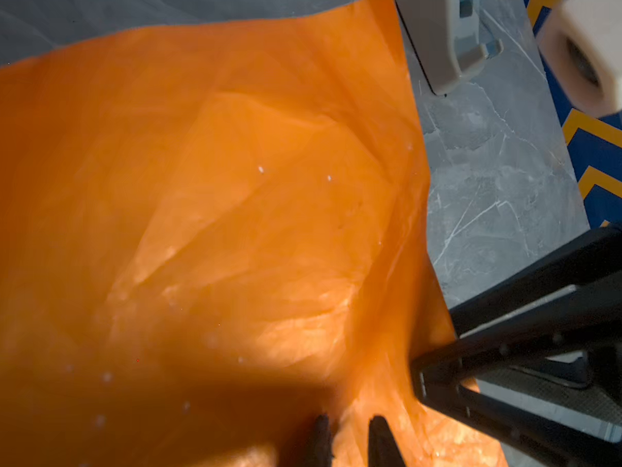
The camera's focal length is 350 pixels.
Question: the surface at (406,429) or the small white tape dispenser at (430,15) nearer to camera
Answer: surface at (406,429)

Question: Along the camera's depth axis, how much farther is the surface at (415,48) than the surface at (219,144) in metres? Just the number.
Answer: 0.187

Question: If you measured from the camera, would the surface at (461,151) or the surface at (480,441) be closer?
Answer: surface at (480,441)

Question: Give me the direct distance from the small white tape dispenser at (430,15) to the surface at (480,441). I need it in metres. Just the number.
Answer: 0.257

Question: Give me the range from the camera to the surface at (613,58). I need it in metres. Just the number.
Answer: 0.080

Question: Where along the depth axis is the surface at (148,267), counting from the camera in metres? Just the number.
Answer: 0.073

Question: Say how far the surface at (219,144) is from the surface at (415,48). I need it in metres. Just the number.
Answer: 0.244

